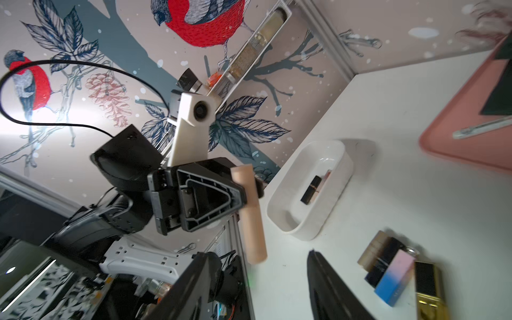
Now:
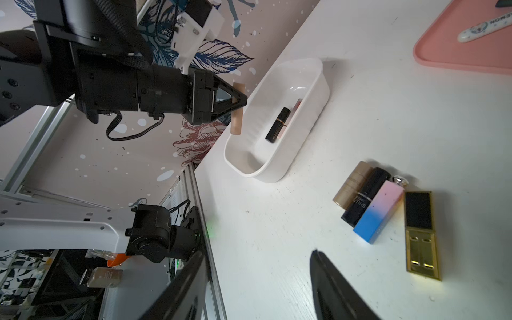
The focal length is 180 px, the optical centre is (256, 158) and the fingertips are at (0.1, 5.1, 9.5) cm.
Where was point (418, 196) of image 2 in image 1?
[425, 266]
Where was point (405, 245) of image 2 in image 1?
[416, 310]
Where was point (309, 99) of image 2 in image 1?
[336, 173]
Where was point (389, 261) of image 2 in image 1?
out of view
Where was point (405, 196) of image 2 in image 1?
[415, 265]
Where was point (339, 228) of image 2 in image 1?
[362, 288]
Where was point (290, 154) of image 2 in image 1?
[321, 217]
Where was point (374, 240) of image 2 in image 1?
[394, 303]
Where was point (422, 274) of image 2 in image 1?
out of view
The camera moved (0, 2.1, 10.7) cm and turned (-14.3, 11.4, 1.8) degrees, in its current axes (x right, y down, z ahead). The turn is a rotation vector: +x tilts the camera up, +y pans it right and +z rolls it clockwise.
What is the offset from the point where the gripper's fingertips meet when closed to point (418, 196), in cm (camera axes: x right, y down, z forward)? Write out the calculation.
In image 1: (425, 266)
Lens distortion: small
With the camera's turn undone = (425, 266) rotated by (14.3, -11.4, -1.8) degrees = (358, 198)
Disparity in x = 358 - 418 = -60 px
Pixels from centre = 358 - 256 = 102 px
Depth = (focal length * move right - pixels from centre * move ahead) / disparity = (180 * 0 - 102 * 10.7) / (-60) = (0 - 1091.4) / (-60) = -1091.4 / (-60) = 18.2 cm
Right of the camera ~ 16.3 cm
Down from the camera ~ 3.7 cm
Offset = (right, down, depth) - fingertips = (16.3, 3.7, 18.2) - (0.1, 5.1, 9.5) = (16.2, -1.4, 8.7) cm
Between the fingers? no
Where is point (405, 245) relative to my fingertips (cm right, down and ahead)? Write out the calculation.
In image 1: (416, 310)
Lens distortion: small
With the camera's turn undone = (416, 310) rotated by (14.3, -11.4, -1.8) degrees = (348, 229)
Disparity in x = 348 - 405 = -57 px
Pixels from centre = 348 - 256 = 92 px
Depth = (focal length * move right - pixels from centre * move ahead) / disparity = (180 * 0 - 92 * 10.7) / (-57) = (0 - 984.4) / (-57) = -984.4 / (-57) = 17.3 cm
Right of the camera ~ 14.3 cm
Down from the camera ~ 7.9 cm
Offset = (right, down, depth) - fingertips = (14.3, 7.9, 17.3) - (0.1, 5.1, 9.5) = (14.2, 2.8, 7.8) cm
Between the fingers? no
